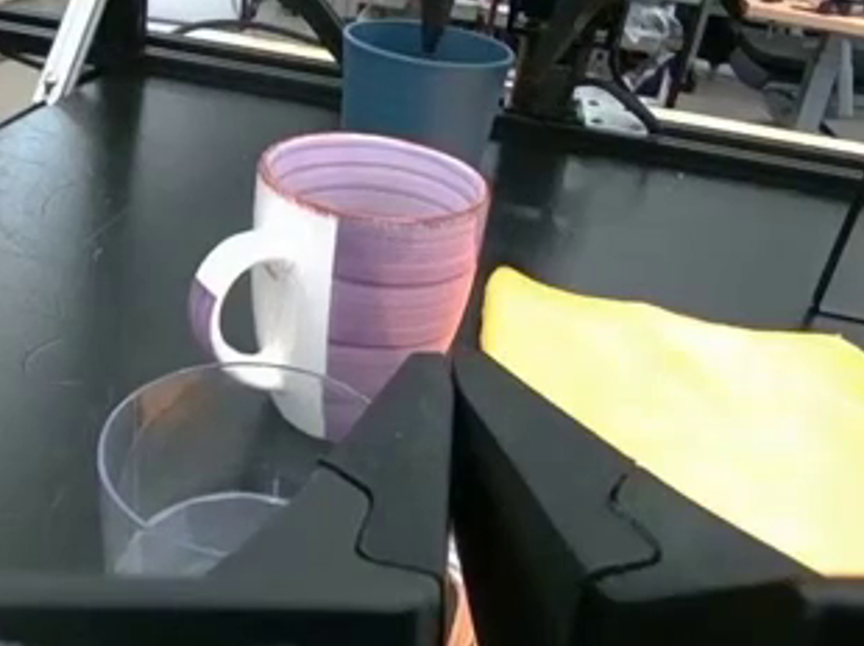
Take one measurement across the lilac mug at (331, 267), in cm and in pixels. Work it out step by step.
Physical span ≈ 8.4 cm
Edges: (253, 223), (452, 335)
Span in pixels = √((452 - 253)² + (335 - 223)²) = 228 px
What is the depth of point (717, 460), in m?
0.36
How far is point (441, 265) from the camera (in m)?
0.32
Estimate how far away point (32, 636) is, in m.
0.04
